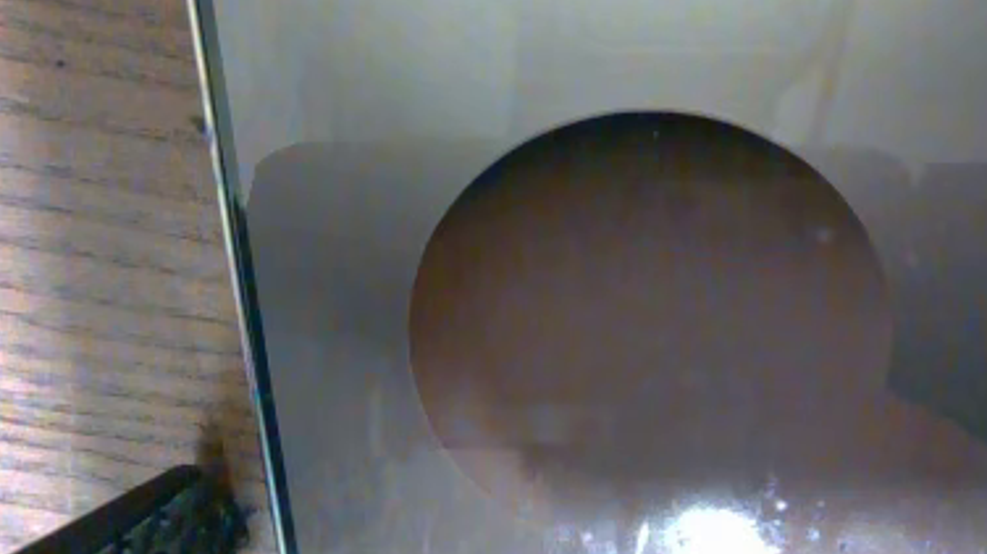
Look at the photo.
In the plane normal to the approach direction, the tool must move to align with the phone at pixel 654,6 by 4 millimeters to the right and 55 millimeters up.
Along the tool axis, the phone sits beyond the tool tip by 6 millimeters.
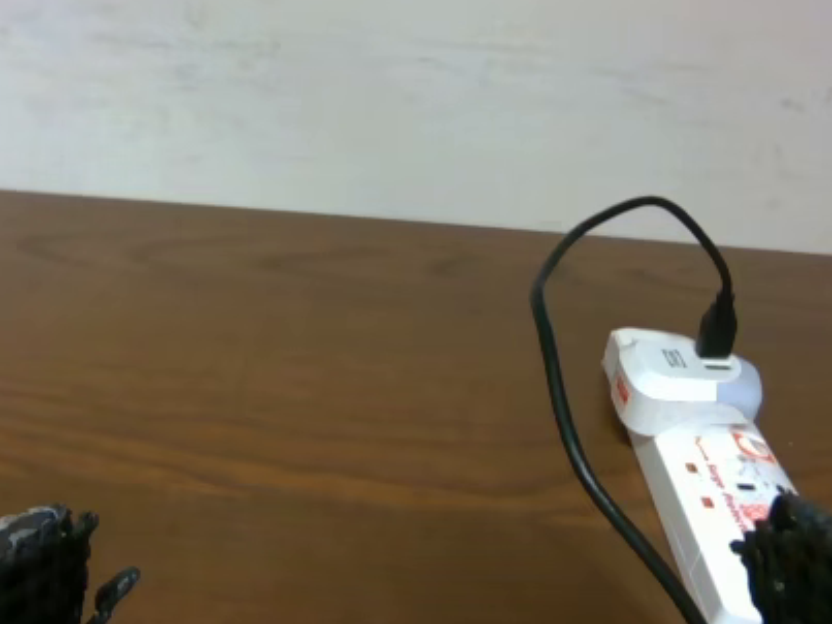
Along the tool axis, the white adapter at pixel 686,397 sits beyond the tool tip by 213 millimeters.
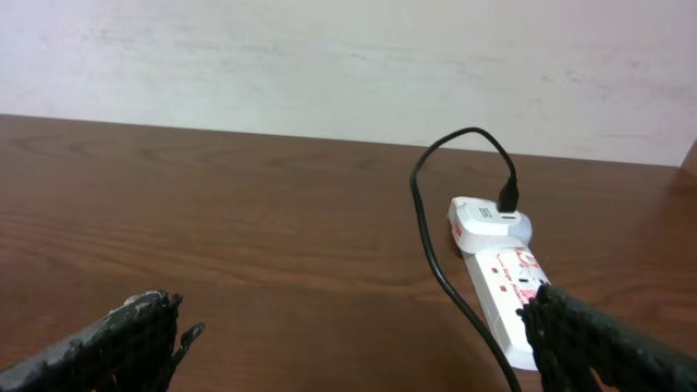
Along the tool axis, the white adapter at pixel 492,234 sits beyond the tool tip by 213 millimeters.
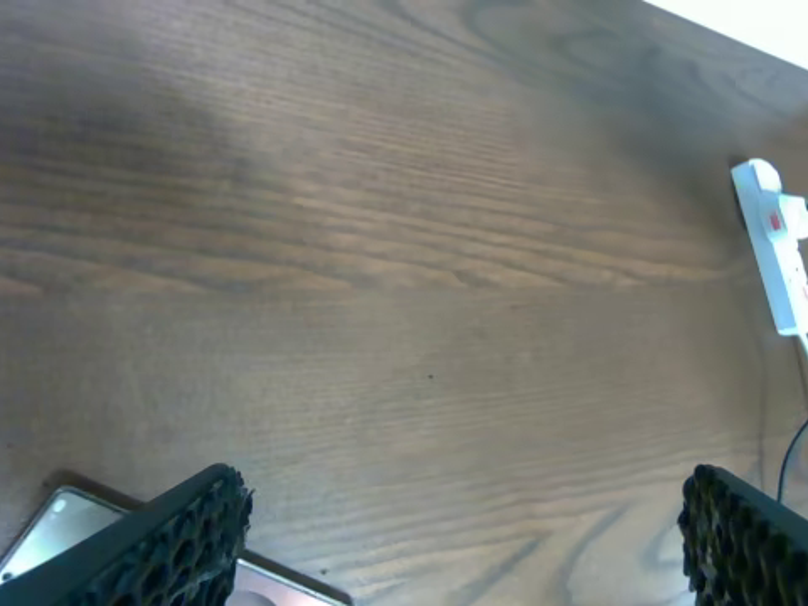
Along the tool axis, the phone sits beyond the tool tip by 104 millimeters.
